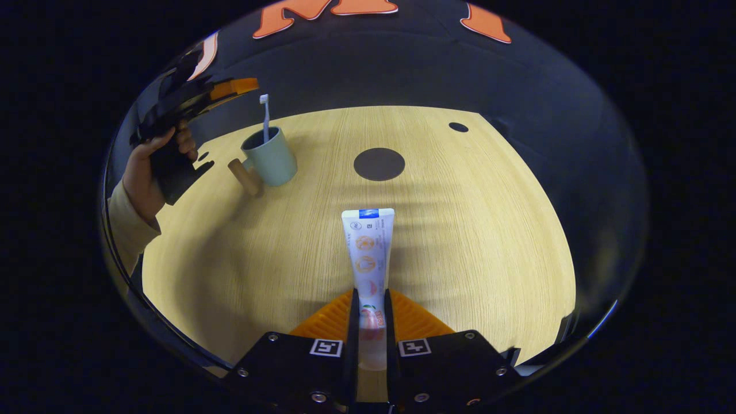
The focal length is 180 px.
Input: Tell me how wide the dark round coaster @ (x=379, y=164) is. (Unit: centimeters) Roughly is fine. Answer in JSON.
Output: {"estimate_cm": 9}
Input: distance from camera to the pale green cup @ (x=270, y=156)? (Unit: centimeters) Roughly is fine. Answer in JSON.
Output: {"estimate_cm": 26}
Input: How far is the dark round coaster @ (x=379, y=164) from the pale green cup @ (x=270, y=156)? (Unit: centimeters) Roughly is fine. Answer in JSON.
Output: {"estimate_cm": 20}
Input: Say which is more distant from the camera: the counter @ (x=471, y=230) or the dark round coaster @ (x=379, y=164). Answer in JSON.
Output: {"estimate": "dark round coaster"}
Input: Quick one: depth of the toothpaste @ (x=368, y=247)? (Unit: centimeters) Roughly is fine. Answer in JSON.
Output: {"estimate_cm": 11}
